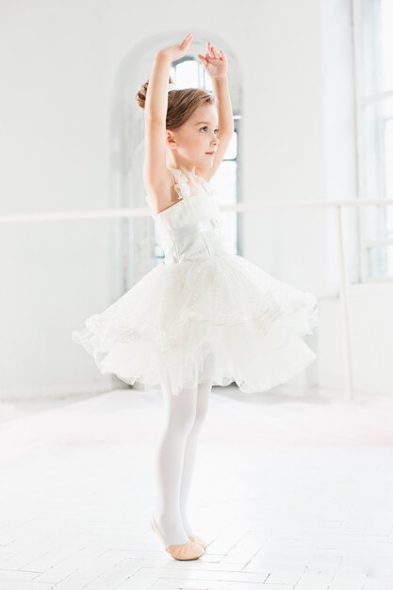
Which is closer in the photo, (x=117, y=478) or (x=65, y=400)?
(x=117, y=478)

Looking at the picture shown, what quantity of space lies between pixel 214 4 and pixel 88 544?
3.62 m

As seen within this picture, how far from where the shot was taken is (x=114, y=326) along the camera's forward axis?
57.0 inches

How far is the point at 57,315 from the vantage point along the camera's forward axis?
3990 mm

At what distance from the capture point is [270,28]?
420cm

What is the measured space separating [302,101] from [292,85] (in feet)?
0.45

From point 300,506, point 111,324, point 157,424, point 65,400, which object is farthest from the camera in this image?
point 65,400

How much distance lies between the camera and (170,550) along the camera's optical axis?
1.43m

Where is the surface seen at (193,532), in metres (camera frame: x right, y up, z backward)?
(-0.01, -0.49, -1.55)

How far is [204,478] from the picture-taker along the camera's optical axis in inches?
84.5

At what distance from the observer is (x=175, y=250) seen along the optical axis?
5.04 ft

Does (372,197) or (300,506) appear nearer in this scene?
(300,506)

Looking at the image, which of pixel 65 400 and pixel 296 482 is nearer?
pixel 296 482

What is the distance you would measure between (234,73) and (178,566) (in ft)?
11.6

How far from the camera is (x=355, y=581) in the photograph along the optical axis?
4.16 ft

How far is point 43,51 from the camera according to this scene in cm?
438

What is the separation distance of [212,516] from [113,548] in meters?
0.31

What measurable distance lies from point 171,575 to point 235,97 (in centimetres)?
352

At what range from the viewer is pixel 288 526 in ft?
5.37

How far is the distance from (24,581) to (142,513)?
50 centimetres

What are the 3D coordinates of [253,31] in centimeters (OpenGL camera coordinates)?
(33, 152, -432)

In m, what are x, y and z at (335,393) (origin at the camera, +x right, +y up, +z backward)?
(0.69, -0.49, -3.70)

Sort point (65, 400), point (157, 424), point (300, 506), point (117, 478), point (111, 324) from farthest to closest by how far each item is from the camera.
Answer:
1. point (65, 400)
2. point (157, 424)
3. point (117, 478)
4. point (300, 506)
5. point (111, 324)
